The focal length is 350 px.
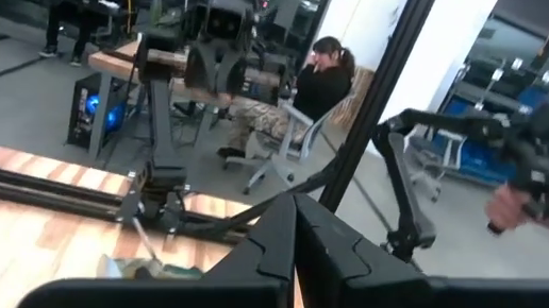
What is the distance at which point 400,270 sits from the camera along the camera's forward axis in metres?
0.061

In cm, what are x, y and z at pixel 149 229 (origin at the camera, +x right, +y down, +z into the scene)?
(-28.8, 17.5, 78.4)

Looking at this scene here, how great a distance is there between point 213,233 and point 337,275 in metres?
0.800

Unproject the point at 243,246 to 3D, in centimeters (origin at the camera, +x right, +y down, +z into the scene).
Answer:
(-0.7, 1.9, 7.1)

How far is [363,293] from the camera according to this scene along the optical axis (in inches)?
2.05

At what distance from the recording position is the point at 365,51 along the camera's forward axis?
425.7cm

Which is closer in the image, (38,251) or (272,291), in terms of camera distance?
(272,291)

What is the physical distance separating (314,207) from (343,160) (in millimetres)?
663

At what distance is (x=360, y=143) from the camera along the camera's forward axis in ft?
2.385

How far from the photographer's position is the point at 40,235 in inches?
26.70

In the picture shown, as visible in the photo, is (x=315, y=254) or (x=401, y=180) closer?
(x=315, y=254)

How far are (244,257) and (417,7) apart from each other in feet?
2.339

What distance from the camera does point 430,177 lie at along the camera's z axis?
429.1 centimetres

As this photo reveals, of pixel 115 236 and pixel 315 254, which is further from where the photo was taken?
pixel 115 236

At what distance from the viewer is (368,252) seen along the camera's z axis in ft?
0.223

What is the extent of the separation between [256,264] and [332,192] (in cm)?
71.2

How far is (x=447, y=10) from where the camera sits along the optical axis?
3860 mm

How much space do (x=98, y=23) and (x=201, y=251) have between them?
4.147 meters

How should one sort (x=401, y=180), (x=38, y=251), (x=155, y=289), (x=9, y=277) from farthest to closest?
(x=401, y=180) > (x=38, y=251) > (x=9, y=277) > (x=155, y=289)

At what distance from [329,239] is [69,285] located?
0.051 meters

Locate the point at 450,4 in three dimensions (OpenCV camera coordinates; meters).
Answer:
(1.949, -1.657, 3.845)

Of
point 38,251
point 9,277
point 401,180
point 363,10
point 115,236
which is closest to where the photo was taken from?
point 9,277

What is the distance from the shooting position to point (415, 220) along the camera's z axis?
0.802 metres
